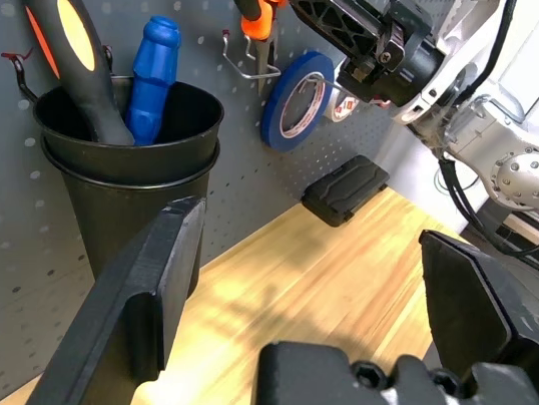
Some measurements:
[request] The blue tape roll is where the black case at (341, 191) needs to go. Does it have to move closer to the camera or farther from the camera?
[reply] Closer
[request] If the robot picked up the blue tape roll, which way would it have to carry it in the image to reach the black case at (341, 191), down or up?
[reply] Down
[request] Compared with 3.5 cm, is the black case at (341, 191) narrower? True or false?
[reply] False
